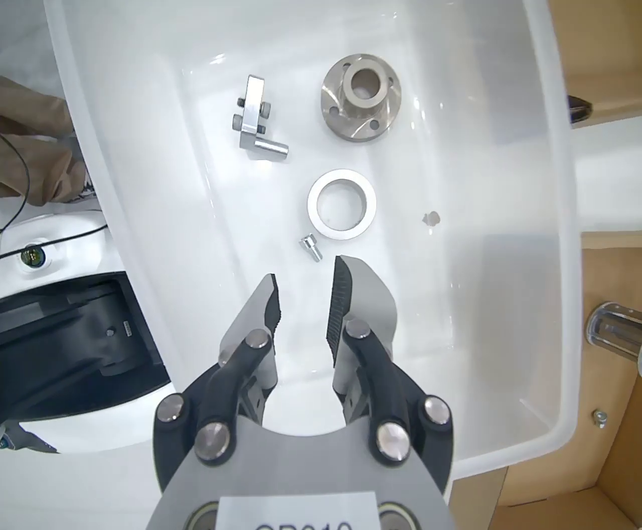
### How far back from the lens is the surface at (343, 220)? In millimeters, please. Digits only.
196

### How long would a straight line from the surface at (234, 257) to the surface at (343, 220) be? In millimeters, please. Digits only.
95

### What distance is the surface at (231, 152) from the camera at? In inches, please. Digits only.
7.3

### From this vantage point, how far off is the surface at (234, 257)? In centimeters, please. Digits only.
20.1

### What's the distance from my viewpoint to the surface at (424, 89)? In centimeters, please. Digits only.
17.4

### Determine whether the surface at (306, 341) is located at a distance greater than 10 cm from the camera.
yes

